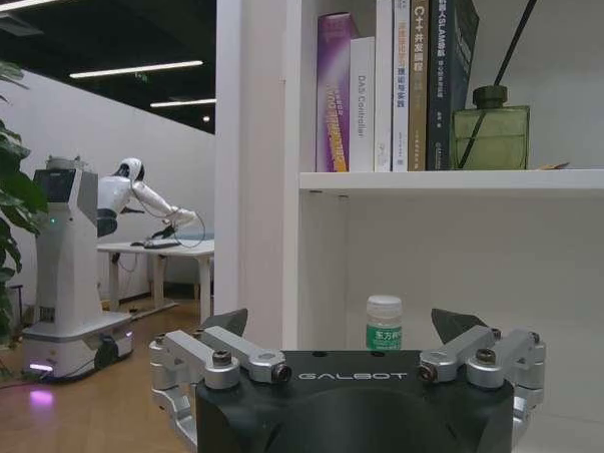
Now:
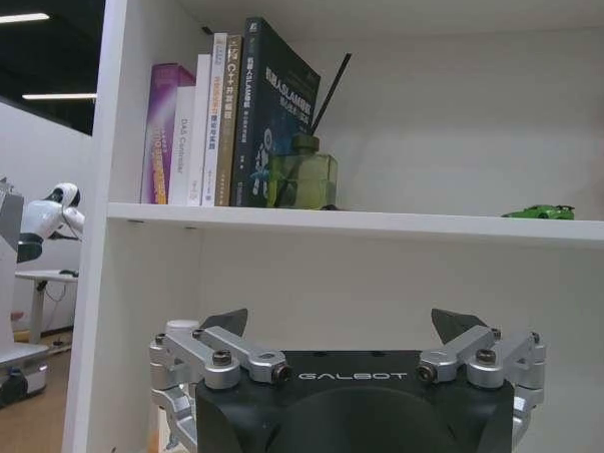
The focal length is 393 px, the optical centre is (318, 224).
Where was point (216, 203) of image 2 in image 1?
[410, 168]
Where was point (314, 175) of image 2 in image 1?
[508, 131]
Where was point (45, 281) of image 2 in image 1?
[118, 253]
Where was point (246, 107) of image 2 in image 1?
[441, 56]
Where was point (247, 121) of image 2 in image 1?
[443, 72]
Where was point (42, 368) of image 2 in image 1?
[128, 334]
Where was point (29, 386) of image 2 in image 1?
[119, 350]
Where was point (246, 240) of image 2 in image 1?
[398, 206]
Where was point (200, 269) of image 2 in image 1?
[347, 238]
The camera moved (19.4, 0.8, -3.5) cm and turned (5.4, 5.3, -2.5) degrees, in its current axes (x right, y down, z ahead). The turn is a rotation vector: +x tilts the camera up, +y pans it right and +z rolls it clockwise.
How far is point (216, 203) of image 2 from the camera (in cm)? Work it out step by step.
In image 1: (410, 168)
Lens distortion: small
Without the rotation = (410, 168) rotated by (-5.4, -5.3, 2.5) degrees = (373, 209)
Shift in x = 373 - 216 = 157 px
Pixels from centre = 373 - 318 = 55 px
Depth = (focal length * move right - pixels from centre * move ahead) / shift = (393 * 19.4 - 55 * (-3.5)) / 157 = (7624.2 - (-192.5)) / 157 = 7816.7 / 157 = 49.8 cm
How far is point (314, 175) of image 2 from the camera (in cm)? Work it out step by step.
In image 1: (508, 131)
Lens distortion: small
Without the rotation = (508, 131) rotated by (-5.4, -5.3, 2.5) degrees = (465, 179)
Shift in x = 465 - 314 = 151 px
Pixels from centre = 465 - 318 = 147 px
Depth = (focal length * move right - pixels from centre * move ahead) / shift = (393 * 19.4 - 147 * (-3.5)) / 151 = (7624.2 - (-514.5)) / 151 = 8138.7 / 151 = 53.9 cm
